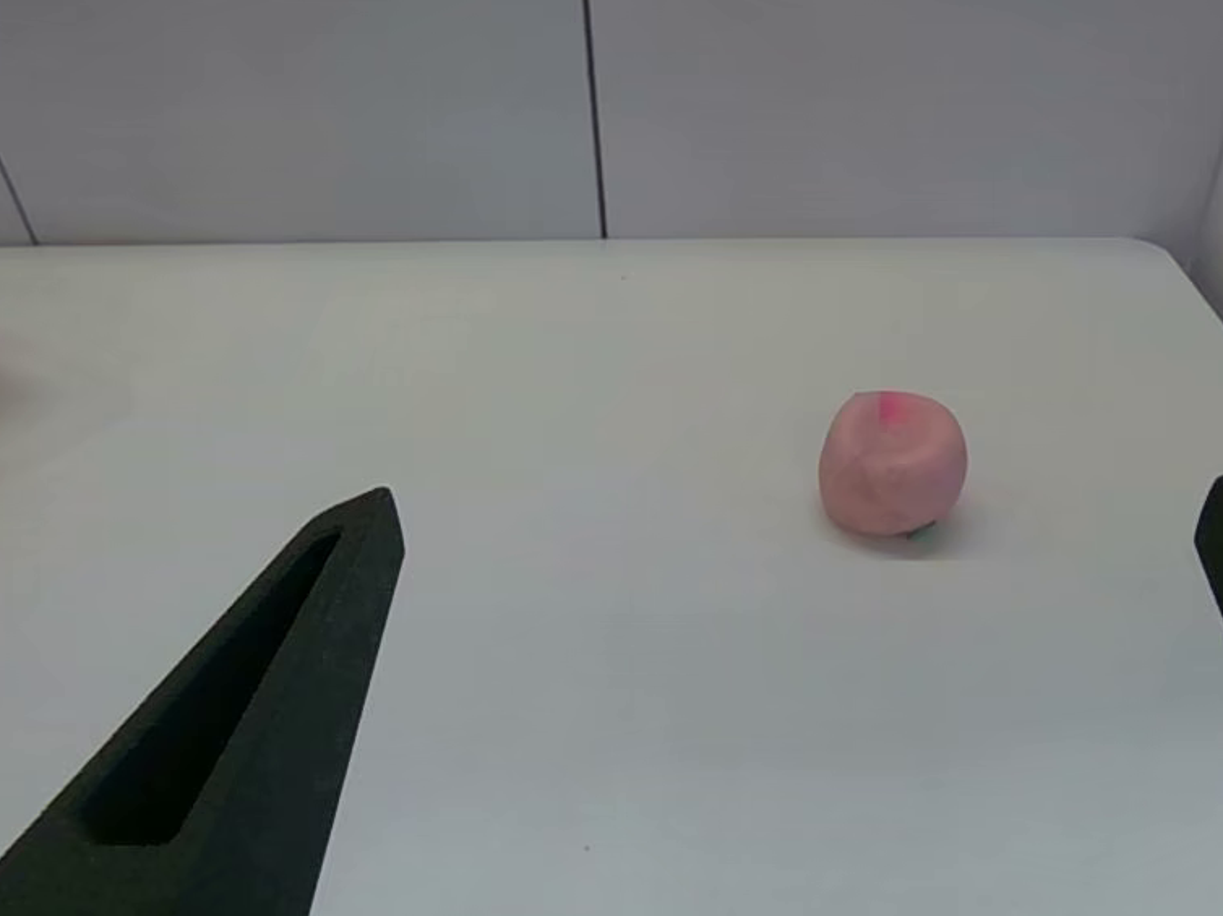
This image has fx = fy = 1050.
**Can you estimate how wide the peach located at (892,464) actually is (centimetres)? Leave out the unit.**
5.7

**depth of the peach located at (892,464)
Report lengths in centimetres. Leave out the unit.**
39.3

